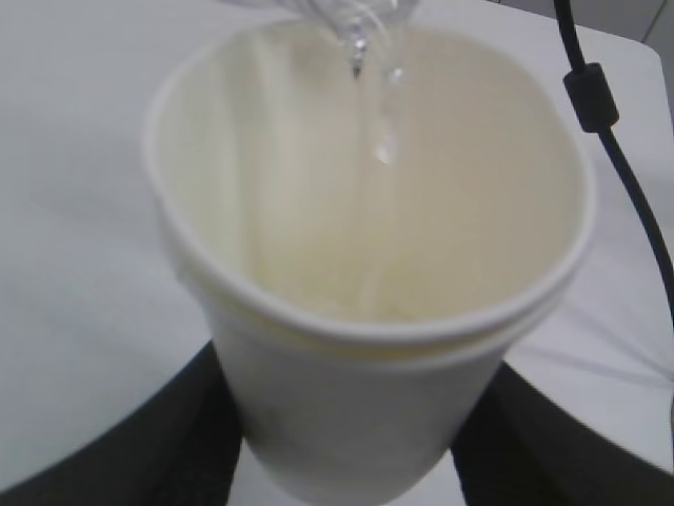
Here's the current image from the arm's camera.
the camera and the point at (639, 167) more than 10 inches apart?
Yes.

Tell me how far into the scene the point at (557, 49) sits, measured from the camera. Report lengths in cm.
49.1 centimetres.

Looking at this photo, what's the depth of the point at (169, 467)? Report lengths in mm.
72 millimetres.

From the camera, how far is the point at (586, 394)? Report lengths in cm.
24.3 centimetres.

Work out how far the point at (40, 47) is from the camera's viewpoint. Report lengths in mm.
388 millimetres.

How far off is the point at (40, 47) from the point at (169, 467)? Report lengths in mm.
410 millimetres.

